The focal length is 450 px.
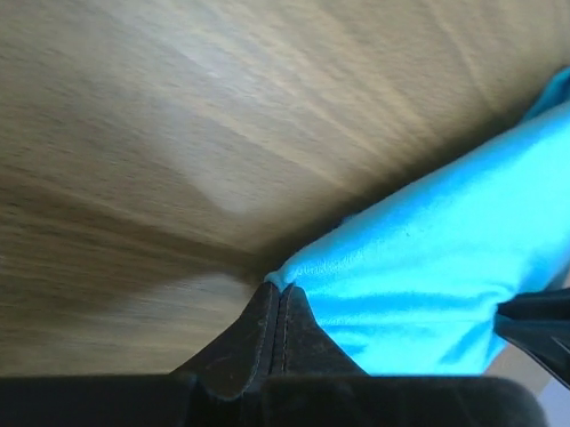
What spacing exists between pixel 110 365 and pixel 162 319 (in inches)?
0.85

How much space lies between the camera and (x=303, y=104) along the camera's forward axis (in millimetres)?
139

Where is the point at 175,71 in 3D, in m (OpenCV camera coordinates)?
(-0.026, -0.034, 0.110)

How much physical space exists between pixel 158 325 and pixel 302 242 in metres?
0.06

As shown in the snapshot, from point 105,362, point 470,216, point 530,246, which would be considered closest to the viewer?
point 105,362

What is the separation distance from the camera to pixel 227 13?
0.367 feet

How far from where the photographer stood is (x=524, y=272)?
301 millimetres

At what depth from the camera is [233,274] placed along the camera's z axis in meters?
0.15

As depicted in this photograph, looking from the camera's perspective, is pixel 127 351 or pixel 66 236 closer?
pixel 66 236

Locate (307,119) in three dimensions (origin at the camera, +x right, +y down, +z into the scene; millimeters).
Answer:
(7, -29, 142)

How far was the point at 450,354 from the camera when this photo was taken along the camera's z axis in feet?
0.93

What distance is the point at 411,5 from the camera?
0.15 m

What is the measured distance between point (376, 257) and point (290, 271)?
48 mm

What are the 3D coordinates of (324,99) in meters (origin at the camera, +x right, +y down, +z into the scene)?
(0.013, -0.036, 0.143)

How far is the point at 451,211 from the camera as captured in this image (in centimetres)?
19.8

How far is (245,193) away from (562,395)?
89.9cm

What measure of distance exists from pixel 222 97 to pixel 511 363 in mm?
502

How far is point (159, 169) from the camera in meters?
0.12

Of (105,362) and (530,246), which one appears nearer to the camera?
(105,362)

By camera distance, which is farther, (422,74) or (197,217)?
(422,74)

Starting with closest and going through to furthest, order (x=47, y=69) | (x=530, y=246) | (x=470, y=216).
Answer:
(x=47, y=69), (x=470, y=216), (x=530, y=246)

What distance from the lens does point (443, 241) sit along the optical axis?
21.1 centimetres

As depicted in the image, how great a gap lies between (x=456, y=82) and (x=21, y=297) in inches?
6.63
